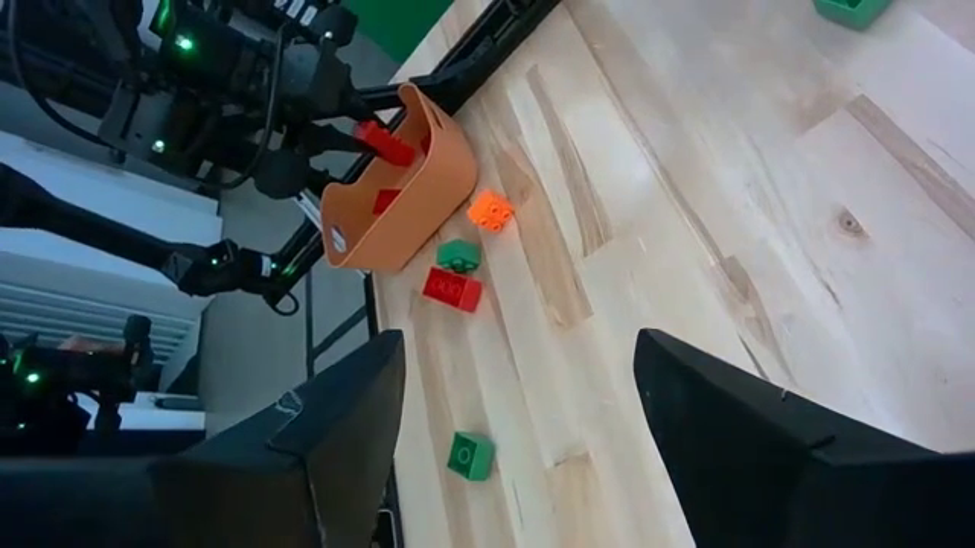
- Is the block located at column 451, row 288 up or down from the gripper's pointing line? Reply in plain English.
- To aim directly at the block located at column 451, row 288, the end effector must shift, in its own frame, down.
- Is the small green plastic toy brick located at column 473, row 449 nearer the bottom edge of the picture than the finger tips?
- Yes.
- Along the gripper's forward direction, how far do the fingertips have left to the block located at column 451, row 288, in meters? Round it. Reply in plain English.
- To be level with the block located at column 451, row 288, the gripper must still advance 0.35 m.
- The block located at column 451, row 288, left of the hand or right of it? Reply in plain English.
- Relative to the end effector, the block located at column 451, row 288 falls on the left.
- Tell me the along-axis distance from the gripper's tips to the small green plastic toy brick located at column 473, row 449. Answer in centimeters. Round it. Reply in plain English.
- Ignoring sideways offset, the small green plastic toy brick located at column 473, row 449 is ahead of the fingertips along the tool axis by 24 cm.
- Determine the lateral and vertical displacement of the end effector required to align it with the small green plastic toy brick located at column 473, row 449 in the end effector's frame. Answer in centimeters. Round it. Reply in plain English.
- Aligning the claw with the small green plastic toy brick located at column 473, row 449 in the gripper's own frame takes 2 cm to the left and 23 cm down.
